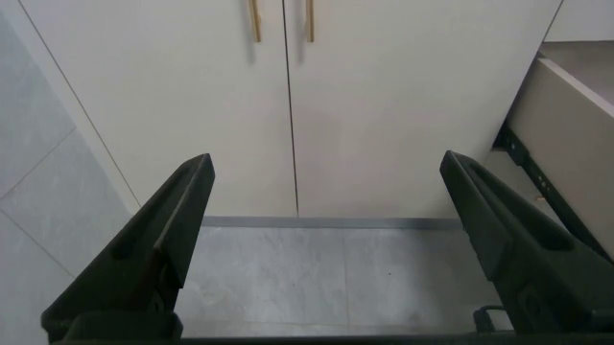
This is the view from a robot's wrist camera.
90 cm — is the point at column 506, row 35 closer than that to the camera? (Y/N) Y
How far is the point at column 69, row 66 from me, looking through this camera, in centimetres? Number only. 53.7
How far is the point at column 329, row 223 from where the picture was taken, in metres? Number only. 0.920
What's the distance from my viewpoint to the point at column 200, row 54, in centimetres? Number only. 52.2
